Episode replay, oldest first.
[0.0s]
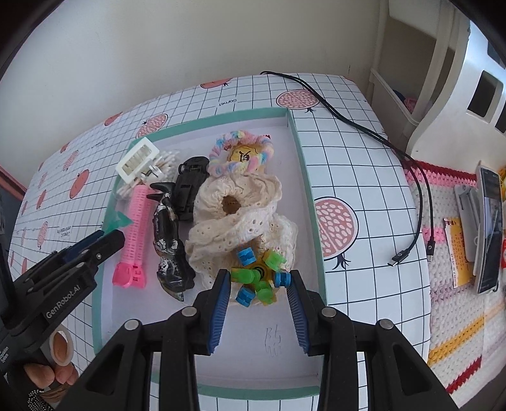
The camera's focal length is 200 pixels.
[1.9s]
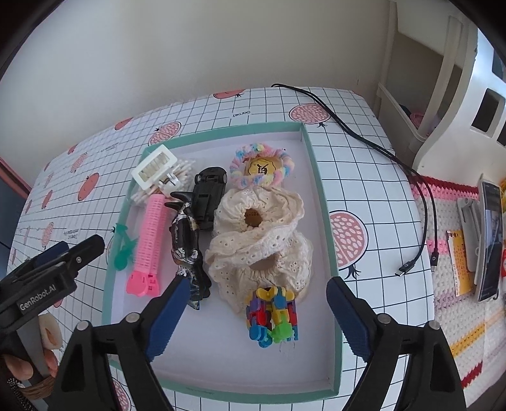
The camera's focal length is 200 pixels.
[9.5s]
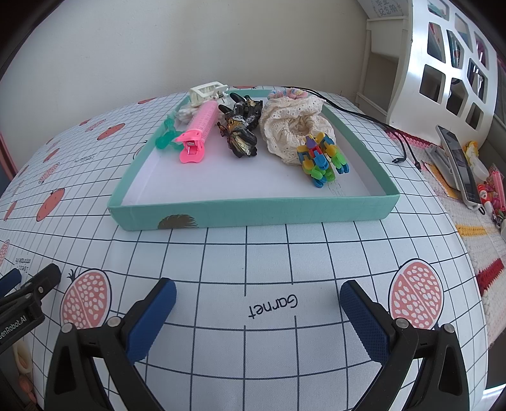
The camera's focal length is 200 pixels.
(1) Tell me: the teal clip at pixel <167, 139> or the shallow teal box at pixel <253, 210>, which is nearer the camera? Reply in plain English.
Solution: Between the teal clip at pixel <167, 139> and the shallow teal box at pixel <253, 210>, the lens is nearest to the shallow teal box.
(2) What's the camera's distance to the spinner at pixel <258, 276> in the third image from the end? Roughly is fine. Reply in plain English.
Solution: Measured from the camera, the spinner at pixel <258, 276> in the third image from the end is 119 millimetres away.
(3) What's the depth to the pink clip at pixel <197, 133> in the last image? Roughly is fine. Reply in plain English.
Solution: The pink clip at pixel <197, 133> in the last image lies at roughly 190 millimetres from the camera.
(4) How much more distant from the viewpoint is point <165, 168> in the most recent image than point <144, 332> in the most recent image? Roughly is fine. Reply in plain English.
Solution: The distance from the camera to point <165, 168> in the most recent image minus the distance to point <144, 332> in the most recent image comes out to 136 millimetres.
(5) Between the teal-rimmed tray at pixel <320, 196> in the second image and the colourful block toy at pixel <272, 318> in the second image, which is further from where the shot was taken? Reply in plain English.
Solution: Of the colourful block toy at pixel <272, 318> in the second image and the teal-rimmed tray at pixel <320, 196> in the second image, the one with the larger depth is the teal-rimmed tray.
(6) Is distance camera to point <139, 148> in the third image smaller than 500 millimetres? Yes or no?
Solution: Yes
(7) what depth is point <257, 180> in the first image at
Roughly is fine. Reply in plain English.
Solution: Relative to the camera, point <257, 180> in the first image sits at a depth of 156 millimetres.
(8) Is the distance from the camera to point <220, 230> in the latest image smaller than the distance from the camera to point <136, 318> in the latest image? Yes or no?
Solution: No
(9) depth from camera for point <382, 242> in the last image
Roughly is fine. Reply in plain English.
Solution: The camera is separated from point <382, 242> in the last image by 133 millimetres.
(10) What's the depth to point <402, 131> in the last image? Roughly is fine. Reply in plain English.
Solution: Seen from the camera, point <402, 131> in the last image lies at a depth of 288 millimetres.
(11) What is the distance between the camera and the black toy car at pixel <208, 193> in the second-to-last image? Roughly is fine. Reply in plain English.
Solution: The range from the camera to the black toy car at pixel <208, 193> in the second-to-last image is 199 millimetres.
